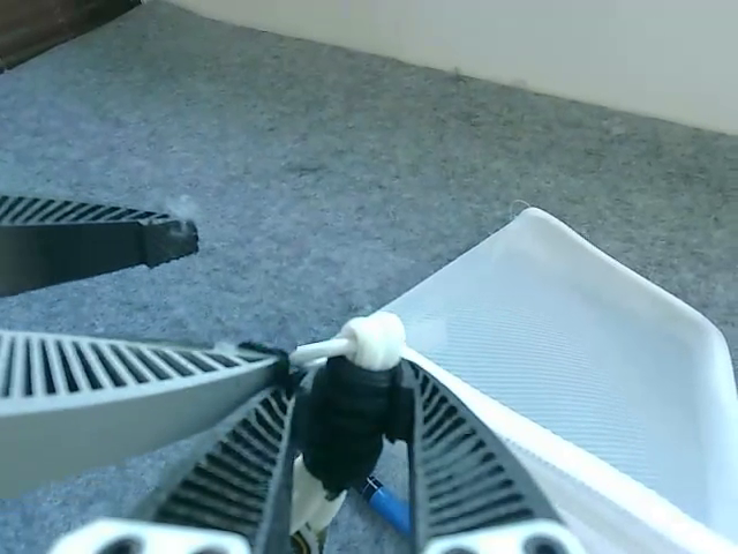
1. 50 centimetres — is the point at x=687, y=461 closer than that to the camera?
Yes
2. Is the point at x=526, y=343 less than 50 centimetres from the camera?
Yes
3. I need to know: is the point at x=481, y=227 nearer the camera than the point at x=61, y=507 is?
No
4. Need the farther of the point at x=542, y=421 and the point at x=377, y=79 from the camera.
The point at x=377, y=79
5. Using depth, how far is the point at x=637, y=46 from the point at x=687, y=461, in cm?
Around 31.9 centimetres
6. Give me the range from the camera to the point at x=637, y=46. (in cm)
Around 40.9 centimetres
